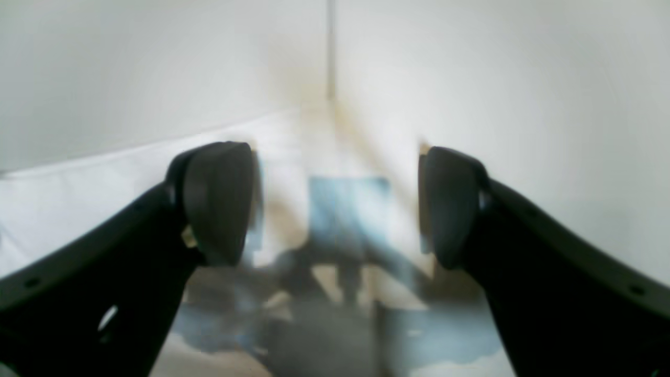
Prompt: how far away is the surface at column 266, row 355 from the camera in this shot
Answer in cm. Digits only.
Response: 14.1

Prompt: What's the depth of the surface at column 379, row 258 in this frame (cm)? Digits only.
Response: 13.5

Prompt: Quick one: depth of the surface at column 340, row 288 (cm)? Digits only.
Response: 13.7

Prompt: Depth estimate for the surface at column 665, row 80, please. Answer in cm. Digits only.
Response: 12.3

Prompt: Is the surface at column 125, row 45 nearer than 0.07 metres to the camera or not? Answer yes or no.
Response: No

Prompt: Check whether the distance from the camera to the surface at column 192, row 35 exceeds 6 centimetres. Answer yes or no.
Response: Yes

